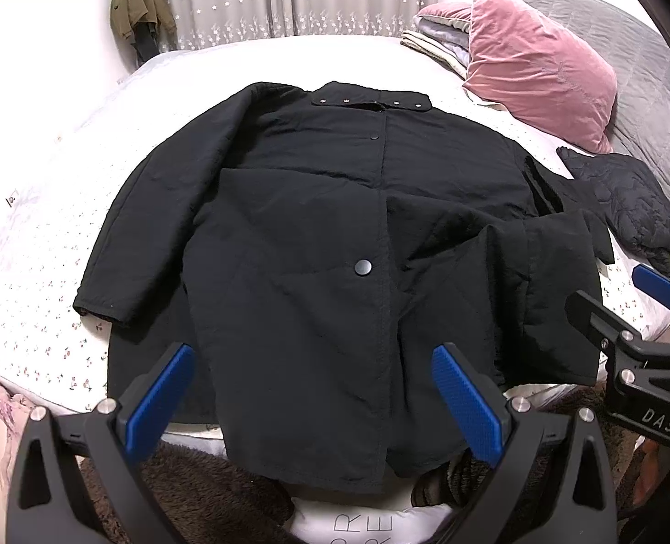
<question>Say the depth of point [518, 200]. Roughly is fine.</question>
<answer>About 14 inches.</answer>
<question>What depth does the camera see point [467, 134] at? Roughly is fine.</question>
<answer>About 18 inches.</answer>
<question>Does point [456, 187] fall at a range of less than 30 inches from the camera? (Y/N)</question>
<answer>Y.</answer>
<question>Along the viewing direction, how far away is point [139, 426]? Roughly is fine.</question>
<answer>About 2 inches.</answer>
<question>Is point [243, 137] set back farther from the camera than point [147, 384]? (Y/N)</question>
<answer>Y.</answer>
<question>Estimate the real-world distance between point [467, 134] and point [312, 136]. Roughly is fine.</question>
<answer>About 12 inches.</answer>
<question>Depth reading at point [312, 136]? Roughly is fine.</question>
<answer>About 17 inches.</answer>
